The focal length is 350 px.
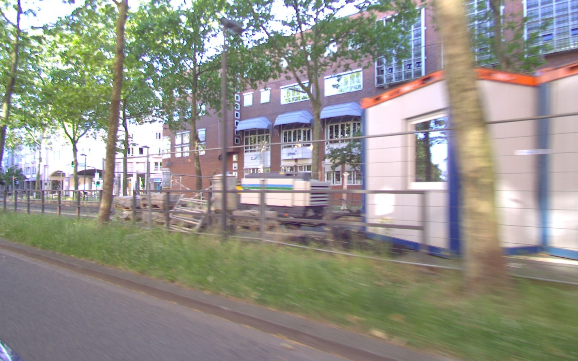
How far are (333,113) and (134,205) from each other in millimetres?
23934

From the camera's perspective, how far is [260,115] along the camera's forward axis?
39.7 m

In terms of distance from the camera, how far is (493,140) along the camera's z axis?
3.93 metres

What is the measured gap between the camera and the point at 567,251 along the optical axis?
5.21 meters

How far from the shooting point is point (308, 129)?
3824cm

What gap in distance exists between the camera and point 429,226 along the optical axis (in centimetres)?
548

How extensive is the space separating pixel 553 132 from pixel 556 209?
114cm

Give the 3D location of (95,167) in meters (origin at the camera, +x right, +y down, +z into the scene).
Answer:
(-37.06, -2.50, 66.40)

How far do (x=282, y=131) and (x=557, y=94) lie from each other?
32.0m

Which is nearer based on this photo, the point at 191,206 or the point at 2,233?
the point at 191,206

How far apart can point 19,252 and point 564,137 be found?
1055cm

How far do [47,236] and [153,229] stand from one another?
2391mm

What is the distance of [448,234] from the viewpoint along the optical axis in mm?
5138

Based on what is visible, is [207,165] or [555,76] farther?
[207,165]

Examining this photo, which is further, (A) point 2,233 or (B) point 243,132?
(B) point 243,132

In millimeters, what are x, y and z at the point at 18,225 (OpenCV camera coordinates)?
(-7207, 1160, 9203)

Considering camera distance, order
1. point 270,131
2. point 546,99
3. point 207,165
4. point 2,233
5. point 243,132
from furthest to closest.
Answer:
1. point 207,165
2. point 243,132
3. point 270,131
4. point 2,233
5. point 546,99

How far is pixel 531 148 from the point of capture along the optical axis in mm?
3923

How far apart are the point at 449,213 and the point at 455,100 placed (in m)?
1.58

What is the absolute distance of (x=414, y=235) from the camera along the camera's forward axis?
230 inches

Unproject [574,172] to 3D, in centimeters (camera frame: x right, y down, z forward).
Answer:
(411, -12, 511)

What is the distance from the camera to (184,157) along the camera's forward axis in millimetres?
47735

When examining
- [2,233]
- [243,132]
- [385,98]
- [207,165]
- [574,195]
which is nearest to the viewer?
[574,195]
